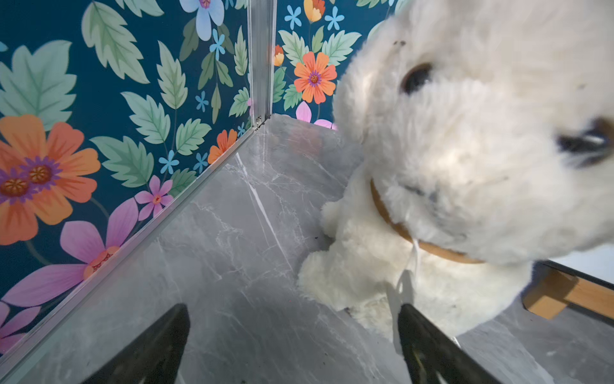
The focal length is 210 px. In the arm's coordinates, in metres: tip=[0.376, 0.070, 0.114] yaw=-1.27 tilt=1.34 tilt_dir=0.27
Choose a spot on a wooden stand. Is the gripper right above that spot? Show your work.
Wooden stand: pixel (544, 299)
Going straight down, the gripper lands at: (281, 375)
Error right in the picture ≈ 0.246 m
Error up in the picture ≈ 0.055 m
Picture right, in the arm's axes = (cos(yaw), sin(yaw)) = (cos(-1.27), sin(-1.27)) = (0.296, -0.955)
Picture up, in the arm's axes = (-sin(yaw), cos(yaw)) = (0.955, 0.296)
Move = error right * picture right + error up * picture up = 0.246 * (0.296, -0.955) + 0.055 * (0.955, 0.296) = (0.125, -0.219) m
Target = tip + move = (0.376, 0.070) + (0.125, -0.219) = (0.501, -0.149) m
Distance to move = sqrt(0.125^2 + (-0.219)^2) = 0.252 m
Lined up (within 0.02 m)? 0.252 >= 0.02, so no
